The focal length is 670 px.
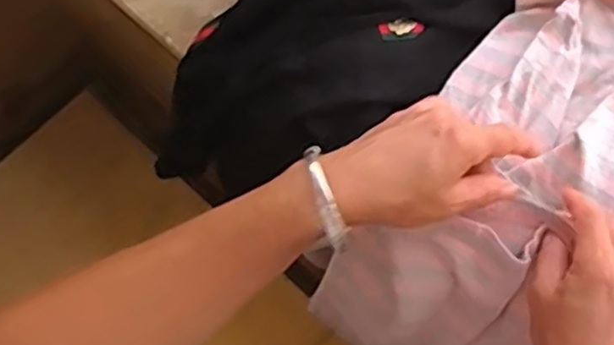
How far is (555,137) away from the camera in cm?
49.6

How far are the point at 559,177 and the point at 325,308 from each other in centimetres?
23.4

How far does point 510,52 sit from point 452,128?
0.179m

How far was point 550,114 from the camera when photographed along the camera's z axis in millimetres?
502

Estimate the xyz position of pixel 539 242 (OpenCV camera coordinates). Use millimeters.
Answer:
(167, 51, 462)

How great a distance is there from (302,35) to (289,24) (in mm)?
15

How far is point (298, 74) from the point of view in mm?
614

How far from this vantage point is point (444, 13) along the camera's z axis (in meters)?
0.599

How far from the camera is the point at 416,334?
0.524m

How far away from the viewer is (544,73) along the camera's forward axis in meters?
0.516

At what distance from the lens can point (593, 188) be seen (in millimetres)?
467

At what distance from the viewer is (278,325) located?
155.2 cm

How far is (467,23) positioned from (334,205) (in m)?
0.281

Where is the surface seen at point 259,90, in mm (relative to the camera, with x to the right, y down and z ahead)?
(-40, -74, 629)

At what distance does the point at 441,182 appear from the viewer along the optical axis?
407mm

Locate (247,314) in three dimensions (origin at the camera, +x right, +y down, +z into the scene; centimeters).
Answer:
(-12.1, 31.4, 154.2)
